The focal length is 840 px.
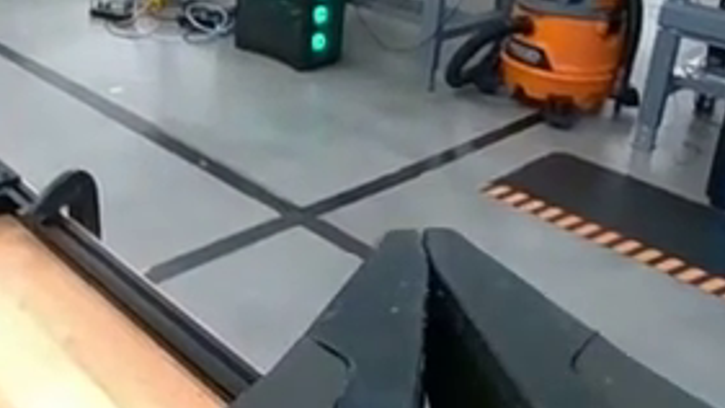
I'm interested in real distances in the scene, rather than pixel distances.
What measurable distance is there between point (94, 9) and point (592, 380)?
4.310 m

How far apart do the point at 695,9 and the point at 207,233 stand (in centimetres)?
184.8

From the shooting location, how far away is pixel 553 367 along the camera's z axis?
70 mm

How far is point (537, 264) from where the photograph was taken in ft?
7.481

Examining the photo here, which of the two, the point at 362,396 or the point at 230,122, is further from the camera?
the point at 230,122

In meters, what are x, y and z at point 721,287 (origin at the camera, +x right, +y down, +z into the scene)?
(0.939, 0.215, 2.243)

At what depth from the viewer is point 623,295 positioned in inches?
85.34

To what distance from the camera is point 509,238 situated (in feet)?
7.821

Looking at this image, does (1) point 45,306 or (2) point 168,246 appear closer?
(1) point 45,306

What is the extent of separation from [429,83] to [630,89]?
0.811 metres

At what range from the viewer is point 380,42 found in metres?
3.966

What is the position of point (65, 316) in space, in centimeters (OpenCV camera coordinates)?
(-21.1, 7.9, 59.5)

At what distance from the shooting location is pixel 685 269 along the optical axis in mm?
2310

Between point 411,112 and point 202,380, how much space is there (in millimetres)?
2715

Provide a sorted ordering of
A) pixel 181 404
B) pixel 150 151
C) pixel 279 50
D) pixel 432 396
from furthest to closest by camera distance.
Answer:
pixel 279 50, pixel 150 151, pixel 181 404, pixel 432 396

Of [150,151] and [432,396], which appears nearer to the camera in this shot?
[432,396]

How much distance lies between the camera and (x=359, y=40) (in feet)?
13.083

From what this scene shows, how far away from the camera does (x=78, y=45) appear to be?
143.23 inches

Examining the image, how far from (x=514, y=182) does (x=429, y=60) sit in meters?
0.930

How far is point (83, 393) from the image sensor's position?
20.76 inches

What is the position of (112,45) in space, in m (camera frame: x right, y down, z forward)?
(-1.122, -0.713, 3.673)

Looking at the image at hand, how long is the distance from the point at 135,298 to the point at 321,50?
3.005 meters

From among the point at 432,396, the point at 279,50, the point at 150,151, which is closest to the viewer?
the point at 432,396
